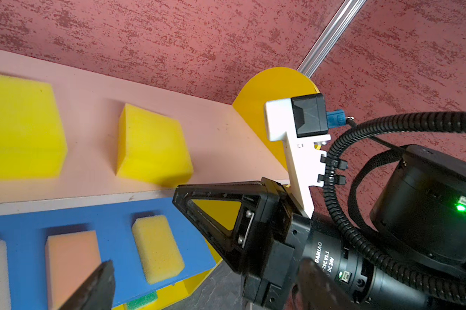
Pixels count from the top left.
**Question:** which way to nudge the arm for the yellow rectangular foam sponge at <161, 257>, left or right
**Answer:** Left

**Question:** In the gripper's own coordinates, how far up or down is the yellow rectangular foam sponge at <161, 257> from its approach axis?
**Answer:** Down 316 mm

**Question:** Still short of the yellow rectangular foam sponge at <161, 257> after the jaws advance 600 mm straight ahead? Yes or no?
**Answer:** No

